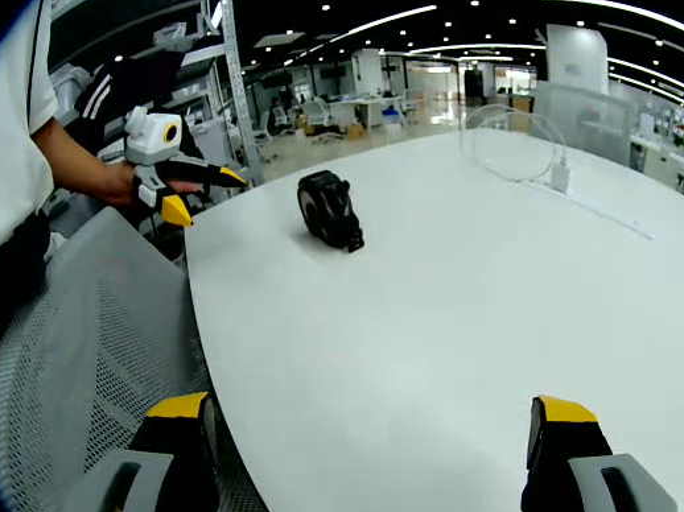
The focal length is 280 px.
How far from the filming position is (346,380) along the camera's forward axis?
191 mm

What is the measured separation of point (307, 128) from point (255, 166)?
4.047 m

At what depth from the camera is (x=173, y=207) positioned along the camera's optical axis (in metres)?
0.272

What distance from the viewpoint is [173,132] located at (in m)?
0.308

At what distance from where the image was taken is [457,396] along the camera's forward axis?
161 mm

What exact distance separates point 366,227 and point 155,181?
28.7 centimetres

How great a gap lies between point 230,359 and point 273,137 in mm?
5242

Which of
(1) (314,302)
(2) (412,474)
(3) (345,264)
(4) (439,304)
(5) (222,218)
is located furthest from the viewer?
(5) (222,218)

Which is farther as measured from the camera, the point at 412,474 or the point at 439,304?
the point at 439,304

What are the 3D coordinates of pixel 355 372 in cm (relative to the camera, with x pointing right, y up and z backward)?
(0.9, -8.7, -19.5)

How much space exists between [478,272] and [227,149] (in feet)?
4.318

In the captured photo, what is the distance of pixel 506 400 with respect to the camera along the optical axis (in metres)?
0.147

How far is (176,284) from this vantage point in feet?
1.105

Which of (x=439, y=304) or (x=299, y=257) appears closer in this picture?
(x=439, y=304)

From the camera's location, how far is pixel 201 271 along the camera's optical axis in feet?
1.189

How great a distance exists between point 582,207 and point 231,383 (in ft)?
1.763

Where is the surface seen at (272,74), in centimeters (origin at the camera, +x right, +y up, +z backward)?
(-151.0, 365.9, -469.5)

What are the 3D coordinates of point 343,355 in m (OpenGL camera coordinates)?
(0.000, -0.078, -0.210)

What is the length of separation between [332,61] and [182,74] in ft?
16.832

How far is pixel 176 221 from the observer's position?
0.275 meters

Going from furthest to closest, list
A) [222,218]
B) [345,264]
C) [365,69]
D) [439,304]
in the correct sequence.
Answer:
[365,69], [222,218], [345,264], [439,304]

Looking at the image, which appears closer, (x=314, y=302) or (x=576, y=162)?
(x=314, y=302)

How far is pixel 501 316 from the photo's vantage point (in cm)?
20.9
